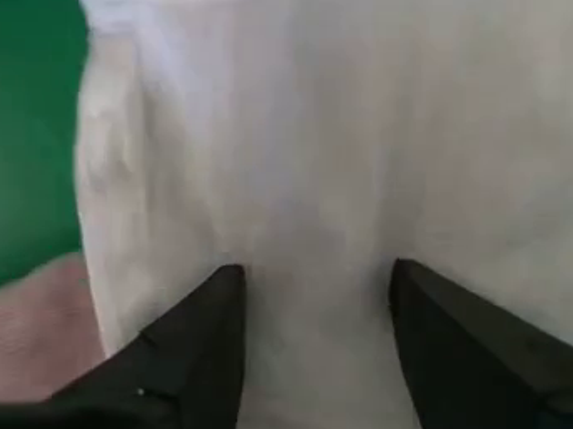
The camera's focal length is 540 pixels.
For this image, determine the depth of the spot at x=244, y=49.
about 107 mm
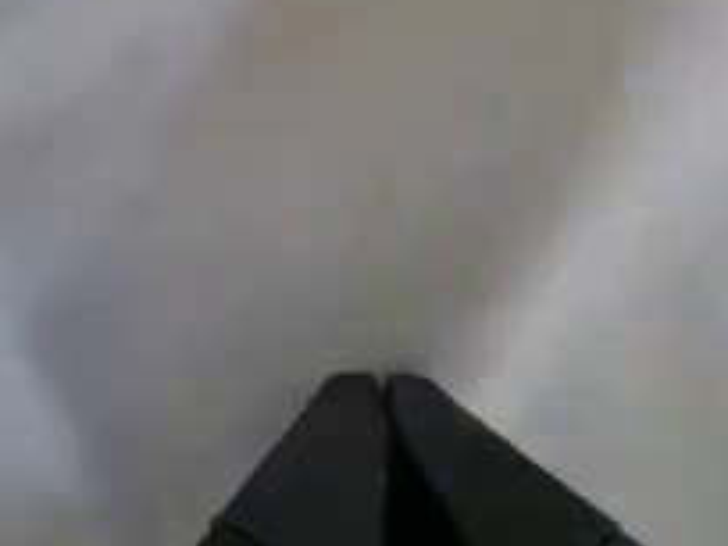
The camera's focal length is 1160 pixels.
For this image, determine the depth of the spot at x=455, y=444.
about 90 mm
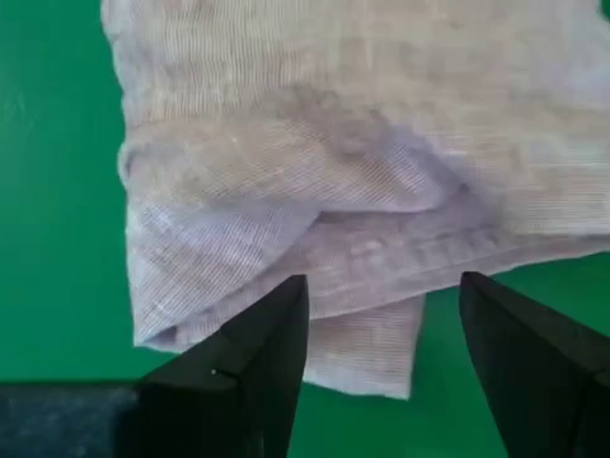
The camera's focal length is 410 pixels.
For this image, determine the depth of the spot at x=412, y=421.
about 141 mm
